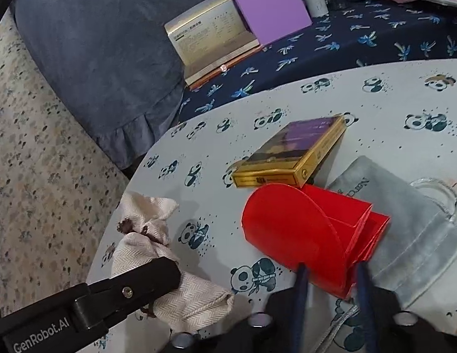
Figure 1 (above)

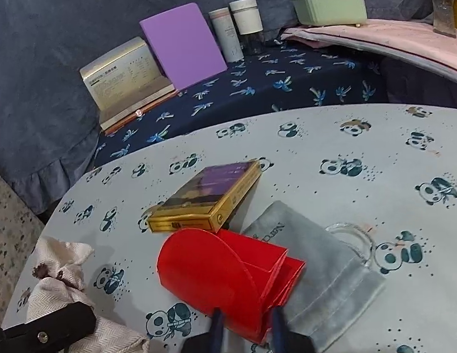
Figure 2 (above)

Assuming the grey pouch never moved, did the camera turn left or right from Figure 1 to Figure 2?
right
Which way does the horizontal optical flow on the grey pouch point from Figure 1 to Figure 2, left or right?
left
